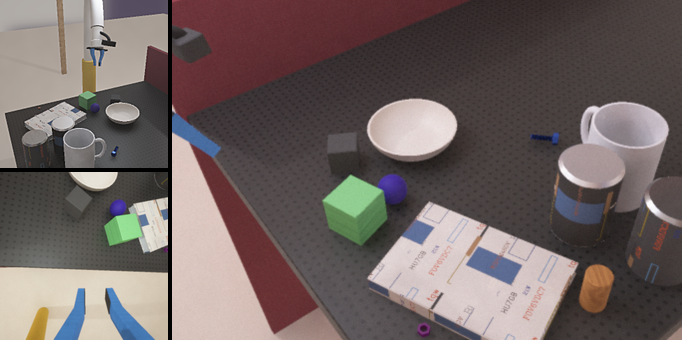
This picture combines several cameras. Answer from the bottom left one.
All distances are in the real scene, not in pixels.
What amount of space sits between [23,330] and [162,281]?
58.53 inches

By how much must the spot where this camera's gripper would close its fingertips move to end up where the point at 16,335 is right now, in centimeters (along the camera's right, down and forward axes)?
(-51.5, 55.1, 62.0)

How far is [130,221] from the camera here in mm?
212

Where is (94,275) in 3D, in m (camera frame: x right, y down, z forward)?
(0.101, 0.187, 0.938)

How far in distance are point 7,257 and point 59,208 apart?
0.150 m

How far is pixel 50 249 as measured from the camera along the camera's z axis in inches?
8.32

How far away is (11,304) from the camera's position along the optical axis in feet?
2.403

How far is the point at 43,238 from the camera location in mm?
210

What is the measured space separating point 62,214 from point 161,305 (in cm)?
145.6

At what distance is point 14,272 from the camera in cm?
75.9

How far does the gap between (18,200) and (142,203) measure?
31.0 centimetres

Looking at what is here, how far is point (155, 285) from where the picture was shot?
113.0 cm

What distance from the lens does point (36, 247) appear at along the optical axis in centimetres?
20.4

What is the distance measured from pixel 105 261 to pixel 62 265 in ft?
0.350

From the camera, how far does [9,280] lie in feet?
2.440

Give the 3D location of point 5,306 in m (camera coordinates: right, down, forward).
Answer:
(-0.580, 0.371, 0.722)

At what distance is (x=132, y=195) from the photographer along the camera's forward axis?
11.50 inches

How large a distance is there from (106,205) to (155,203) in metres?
0.152

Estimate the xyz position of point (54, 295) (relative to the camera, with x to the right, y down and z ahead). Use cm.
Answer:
(-25.4, 32.9, 82.0)

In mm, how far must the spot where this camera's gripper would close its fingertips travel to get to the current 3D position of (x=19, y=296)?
872
